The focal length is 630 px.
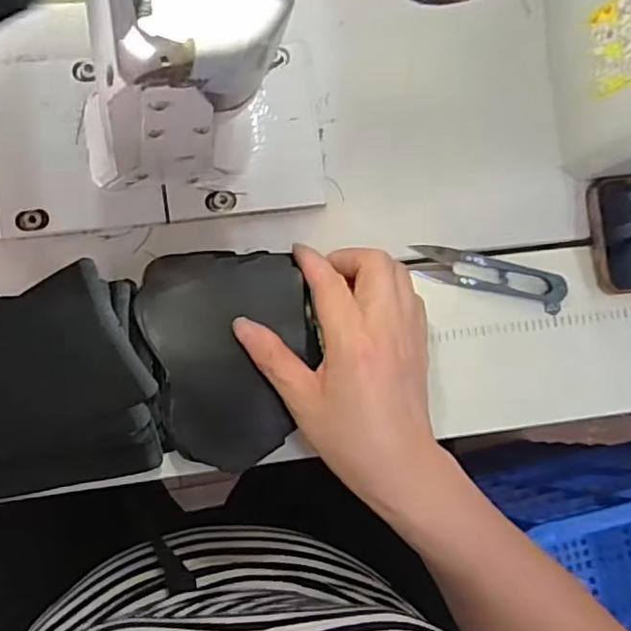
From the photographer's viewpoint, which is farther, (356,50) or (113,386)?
(356,50)

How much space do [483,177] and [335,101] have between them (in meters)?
0.112

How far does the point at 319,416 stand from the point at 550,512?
464 millimetres

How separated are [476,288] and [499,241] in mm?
45

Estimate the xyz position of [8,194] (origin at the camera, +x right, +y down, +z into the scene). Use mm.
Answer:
(-181, -71, 354)

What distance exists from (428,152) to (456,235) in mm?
58

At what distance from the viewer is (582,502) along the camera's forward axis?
27.25 inches

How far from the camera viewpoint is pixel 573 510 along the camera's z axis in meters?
0.686

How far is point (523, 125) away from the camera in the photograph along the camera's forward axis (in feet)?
1.449

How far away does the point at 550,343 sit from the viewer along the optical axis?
0.442 meters

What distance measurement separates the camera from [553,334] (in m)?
0.443

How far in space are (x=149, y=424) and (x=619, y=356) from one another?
1.030 ft

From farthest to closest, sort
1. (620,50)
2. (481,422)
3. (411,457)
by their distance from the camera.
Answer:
(481,422)
(620,50)
(411,457)

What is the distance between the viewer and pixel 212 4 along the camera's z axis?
0.219 metres

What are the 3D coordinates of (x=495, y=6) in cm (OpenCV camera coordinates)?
(10.8, -19.1, 42.2)

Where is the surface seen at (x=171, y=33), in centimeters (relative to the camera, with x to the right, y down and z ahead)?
(-5.0, -9.5, 21.6)

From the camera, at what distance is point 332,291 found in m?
0.349

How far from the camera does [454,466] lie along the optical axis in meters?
0.358

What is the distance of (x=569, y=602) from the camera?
0.370 metres

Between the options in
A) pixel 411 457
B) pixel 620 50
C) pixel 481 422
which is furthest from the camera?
pixel 481 422

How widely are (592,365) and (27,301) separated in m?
0.365

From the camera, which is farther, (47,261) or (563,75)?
(563,75)

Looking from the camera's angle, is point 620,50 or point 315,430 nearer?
point 315,430
